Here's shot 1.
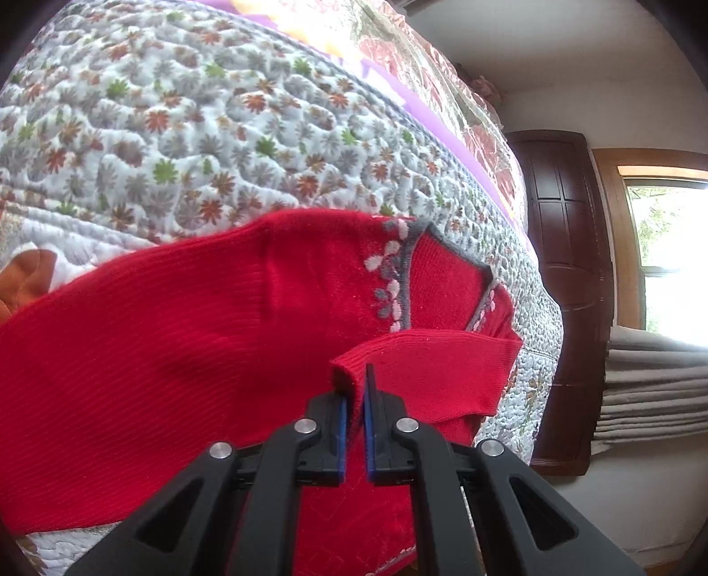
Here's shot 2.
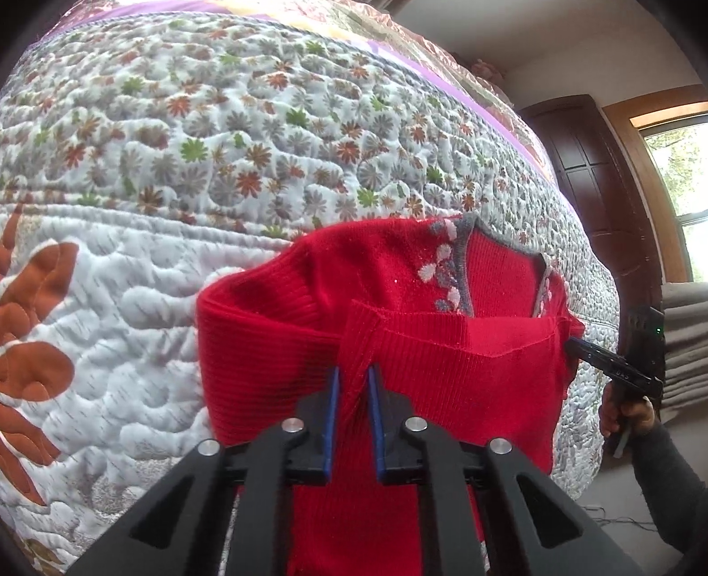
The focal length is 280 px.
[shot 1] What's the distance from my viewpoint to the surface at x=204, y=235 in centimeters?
13.5 cm
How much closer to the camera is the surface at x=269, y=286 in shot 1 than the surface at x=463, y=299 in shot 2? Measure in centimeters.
2.9 cm
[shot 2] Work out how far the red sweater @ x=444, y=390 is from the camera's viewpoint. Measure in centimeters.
14.0 cm
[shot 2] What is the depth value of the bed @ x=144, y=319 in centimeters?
10.0 cm
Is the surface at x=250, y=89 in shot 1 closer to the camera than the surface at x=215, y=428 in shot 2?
no
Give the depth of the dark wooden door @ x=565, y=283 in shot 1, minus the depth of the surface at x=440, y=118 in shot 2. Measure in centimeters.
82.3 cm
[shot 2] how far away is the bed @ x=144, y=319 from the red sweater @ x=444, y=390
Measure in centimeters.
16.0 cm
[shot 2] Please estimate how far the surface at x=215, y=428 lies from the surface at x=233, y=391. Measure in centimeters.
2.8 cm
